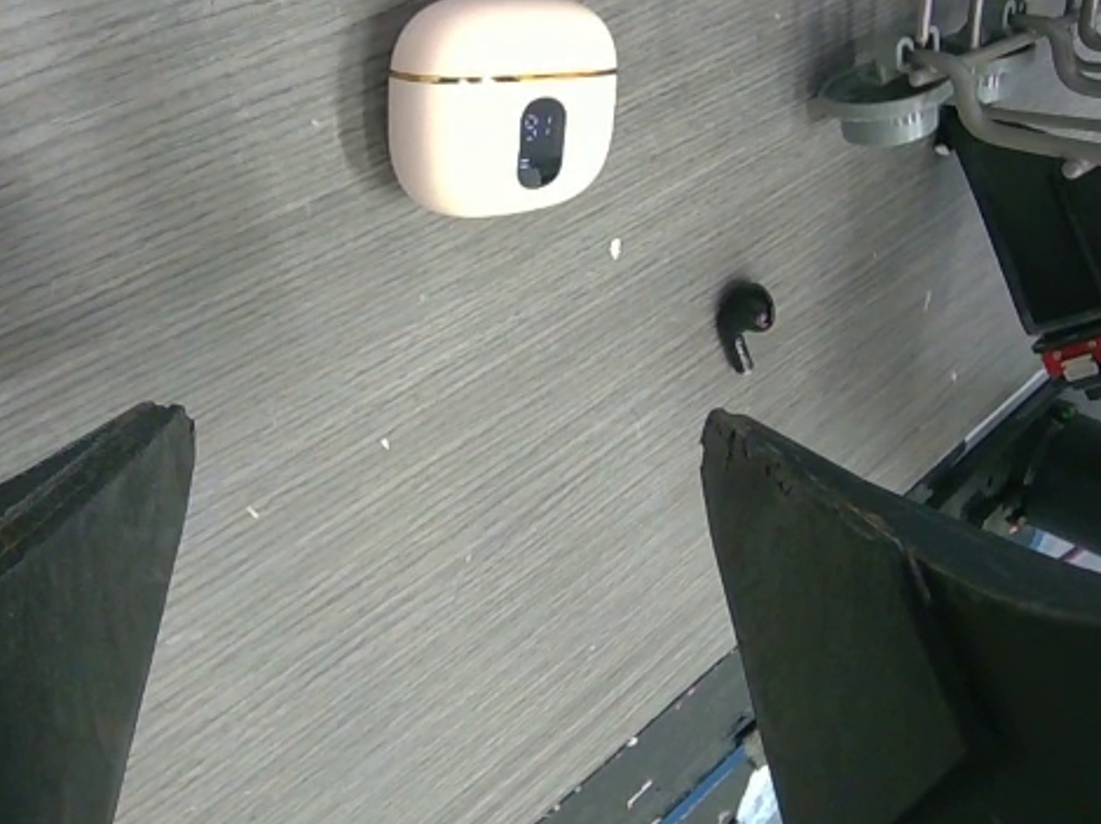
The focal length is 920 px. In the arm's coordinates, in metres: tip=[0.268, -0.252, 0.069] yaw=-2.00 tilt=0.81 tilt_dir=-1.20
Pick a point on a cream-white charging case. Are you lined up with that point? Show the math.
Cream-white charging case: pixel (502, 78)
Going straight down, the gripper lands at: (287, 327)
Error right in the picture ≈ 0.036 m
Error up in the picture ≈ 0.051 m
Picture right, in the arm's axes = (cos(yaw), sin(yaw)) = (cos(-2.00), sin(-2.00)) = (-0.416, -0.909)
Picture up, in the arm's axes = (-sin(yaw), cos(yaw)) = (0.909, -0.416)
Move = error right × picture right + error up × picture up = 0.036 × (-0.416, -0.909) + 0.051 × (0.909, -0.416) = (0.031, -0.054) m
Target = tip + move = (0.268, -0.252) + (0.031, -0.054) = (0.299, -0.306) m
Distance to move = √(0.031² + (-0.054)²) = 0.062 m
Lined up (within 0.02 m)? 0.062 ≥ 0.02, so no
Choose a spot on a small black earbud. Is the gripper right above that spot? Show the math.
Small black earbud: pixel (748, 307)
Going straight down, the gripper lands at: (287, 327)
Error right in the picture ≈ 0.146 m
Error up in the picture ≈ -0.023 m (measured parallel to the ground, though from here the point appears above the landing spot)
Picture right, in the arm's axes = (cos(yaw), sin(yaw)) = (cos(-2.00), sin(-2.00)) = (-0.416, -0.909)
Picture up, in the arm's axes = (-sin(yaw), cos(yaw)) = (0.909, -0.416)
Move = error right × picture right + error up × picture up = 0.146 × (-0.416, -0.909) + (-0.023) × (0.909, -0.416) = (-0.082, -0.123) m
Target = tip + move = (0.268, -0.252) + (-0.082, -0.123) = (0.186, -0.375) m
Distance to move = √((-0.082)² + (-0.123)²) = 0.148 m
Lined up (within 0.02 m)? 0.148 ≥ 0.02, so no
